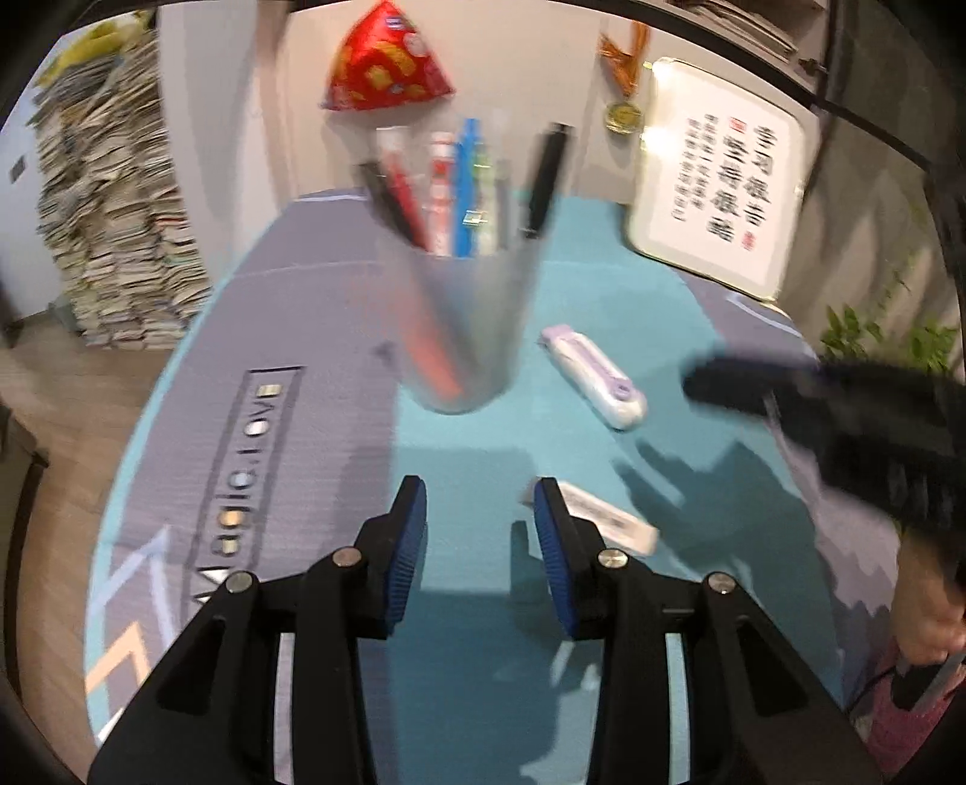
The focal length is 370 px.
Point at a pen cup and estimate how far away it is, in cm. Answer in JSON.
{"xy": [460, 314], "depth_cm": 14.6}
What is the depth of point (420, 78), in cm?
38.0
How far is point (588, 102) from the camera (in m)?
0.460
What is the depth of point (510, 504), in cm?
16.6
